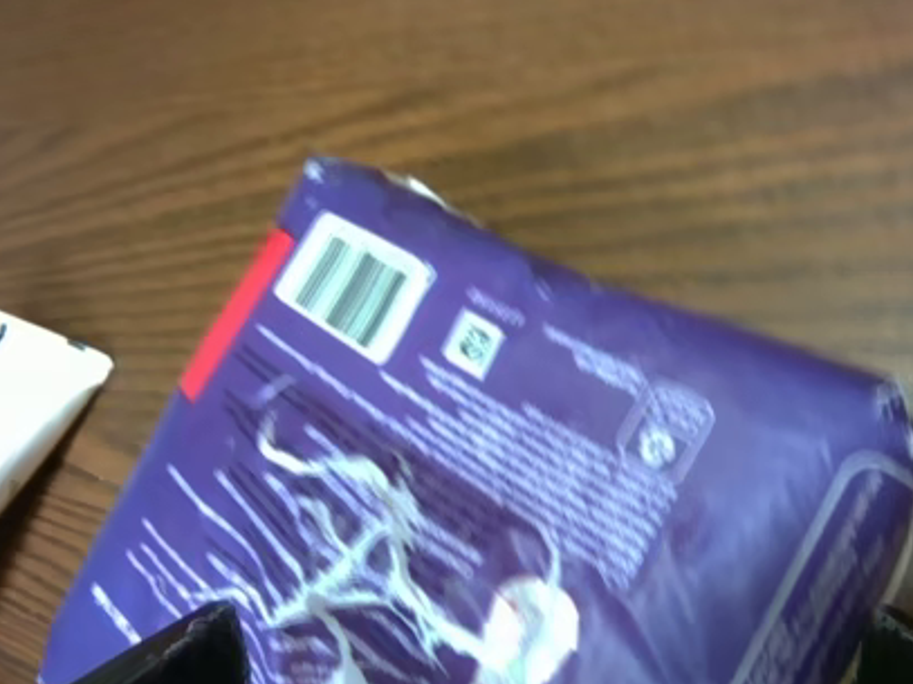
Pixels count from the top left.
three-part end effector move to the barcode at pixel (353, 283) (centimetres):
left 3.5, up 3.2 and forward 5.5
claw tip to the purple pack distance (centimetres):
2.0
